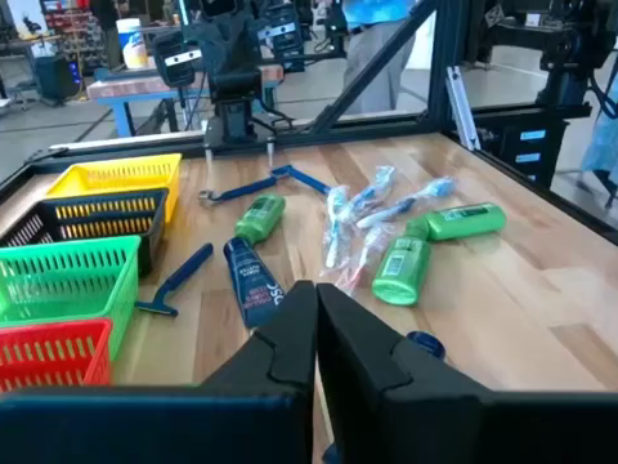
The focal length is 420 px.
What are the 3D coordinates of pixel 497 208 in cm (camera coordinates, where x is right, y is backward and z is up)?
(19.7, -45.5, 2.5)

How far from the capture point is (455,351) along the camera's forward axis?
0.310 metres

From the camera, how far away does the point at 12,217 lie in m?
0.552

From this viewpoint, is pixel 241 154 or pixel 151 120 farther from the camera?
pixel 151 120

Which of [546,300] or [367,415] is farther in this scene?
[546,300]

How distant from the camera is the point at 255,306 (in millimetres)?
354

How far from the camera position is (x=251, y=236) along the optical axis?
0.450 metres

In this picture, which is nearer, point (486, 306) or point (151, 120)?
point (486, 306)

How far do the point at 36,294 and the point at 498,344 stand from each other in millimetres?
402

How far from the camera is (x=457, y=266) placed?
1.328 feet

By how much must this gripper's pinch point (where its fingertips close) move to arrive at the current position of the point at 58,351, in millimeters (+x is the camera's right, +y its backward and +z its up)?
(-173, -161, -62)

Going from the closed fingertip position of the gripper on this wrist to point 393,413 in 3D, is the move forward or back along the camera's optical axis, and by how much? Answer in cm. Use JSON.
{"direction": "back", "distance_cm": 5.5}

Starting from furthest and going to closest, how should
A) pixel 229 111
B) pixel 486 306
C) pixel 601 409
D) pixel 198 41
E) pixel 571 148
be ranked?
pixel 571 148, pixel 229 111, pixel 198 41, pixel 486 306, pixel 601 409

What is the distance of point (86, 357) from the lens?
27.5cm

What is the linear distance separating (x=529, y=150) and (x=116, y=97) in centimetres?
146.1

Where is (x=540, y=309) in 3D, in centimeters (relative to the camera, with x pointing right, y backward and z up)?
(18.4, -34.7, -6.2)

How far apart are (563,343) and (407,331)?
0.108 meters

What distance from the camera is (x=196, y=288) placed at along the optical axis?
39.2cm

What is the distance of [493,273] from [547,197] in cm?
18.6

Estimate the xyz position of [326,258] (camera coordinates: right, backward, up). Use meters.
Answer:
(0.016, -0.429, -0.027)

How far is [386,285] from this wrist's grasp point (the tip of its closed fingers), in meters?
0.252

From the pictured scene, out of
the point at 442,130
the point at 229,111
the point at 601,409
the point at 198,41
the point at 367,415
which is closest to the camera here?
the point at 601,409

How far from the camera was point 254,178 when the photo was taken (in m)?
0.633

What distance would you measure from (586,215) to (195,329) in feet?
1.387

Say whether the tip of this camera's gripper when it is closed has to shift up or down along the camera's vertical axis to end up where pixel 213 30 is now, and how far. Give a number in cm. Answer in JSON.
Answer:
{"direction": "up", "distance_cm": 27.2}

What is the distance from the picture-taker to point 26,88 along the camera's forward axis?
4218mm

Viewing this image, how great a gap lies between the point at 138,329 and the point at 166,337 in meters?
0.029
